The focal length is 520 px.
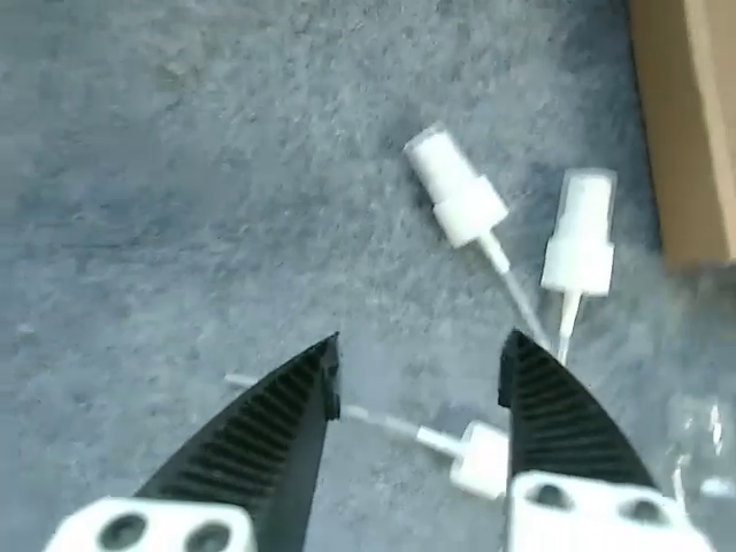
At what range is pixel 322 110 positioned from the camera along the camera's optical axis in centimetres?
20.3

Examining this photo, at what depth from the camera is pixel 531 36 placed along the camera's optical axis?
19.5 cm

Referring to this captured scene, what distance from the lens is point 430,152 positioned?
185 mm

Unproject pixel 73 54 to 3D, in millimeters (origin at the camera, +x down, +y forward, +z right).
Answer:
(-90, 212, -120)

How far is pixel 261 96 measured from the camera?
8.08 inches

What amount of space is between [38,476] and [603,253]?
0.798 feet

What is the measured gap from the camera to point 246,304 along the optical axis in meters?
0.21

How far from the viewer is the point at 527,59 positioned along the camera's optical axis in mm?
195

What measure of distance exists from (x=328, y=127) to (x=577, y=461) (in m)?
0.15

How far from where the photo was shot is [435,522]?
0.676 feet

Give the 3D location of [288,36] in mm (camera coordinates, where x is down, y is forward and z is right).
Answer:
(-93, 204, -31)

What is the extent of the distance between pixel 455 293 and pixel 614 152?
7.8 centimetres

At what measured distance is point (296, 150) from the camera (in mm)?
205

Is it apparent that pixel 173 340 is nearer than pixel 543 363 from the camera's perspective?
No

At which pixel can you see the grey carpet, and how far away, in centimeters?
[174,173], 21.0 centimeters

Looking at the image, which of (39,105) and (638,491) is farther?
(39,105)

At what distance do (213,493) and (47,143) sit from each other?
0.628 feet

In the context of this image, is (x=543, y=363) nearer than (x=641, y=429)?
Yes
